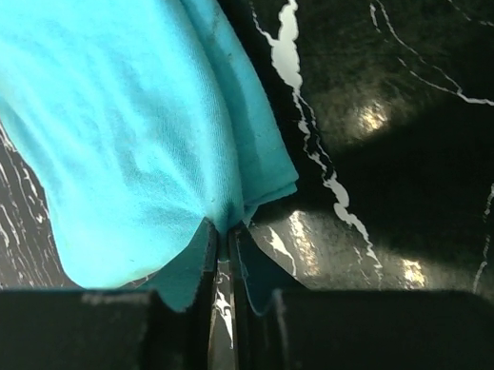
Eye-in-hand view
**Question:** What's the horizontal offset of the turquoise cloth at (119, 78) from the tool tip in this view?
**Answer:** 4.4 cm left

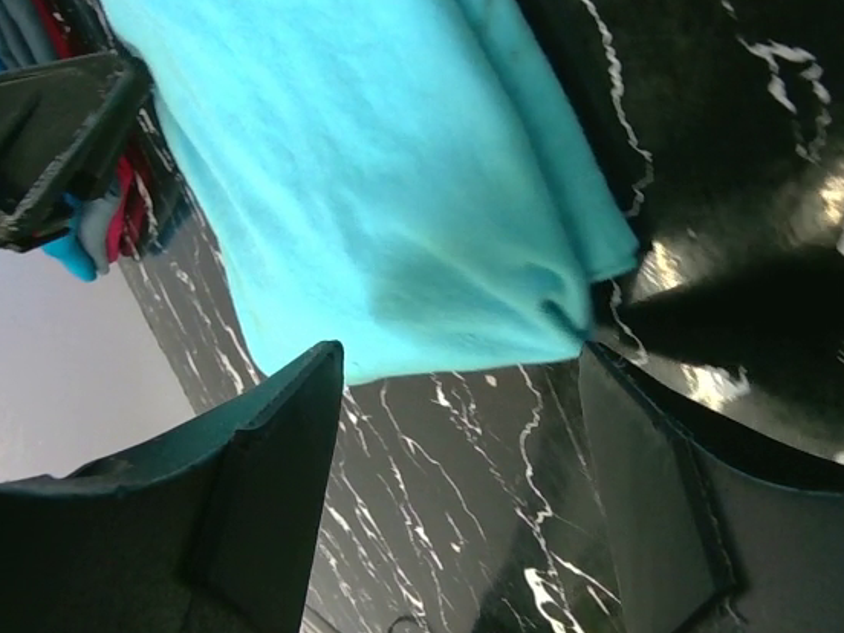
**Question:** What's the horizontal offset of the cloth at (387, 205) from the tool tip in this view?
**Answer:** 1.8 cm left

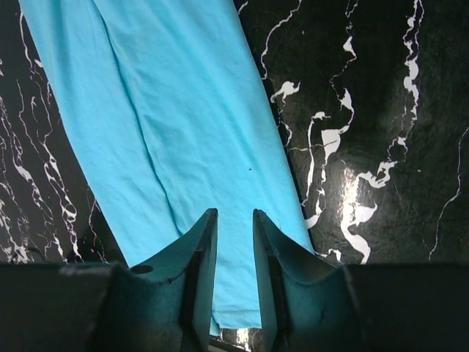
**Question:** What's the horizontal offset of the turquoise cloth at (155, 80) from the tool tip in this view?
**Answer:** 6.4 cm left

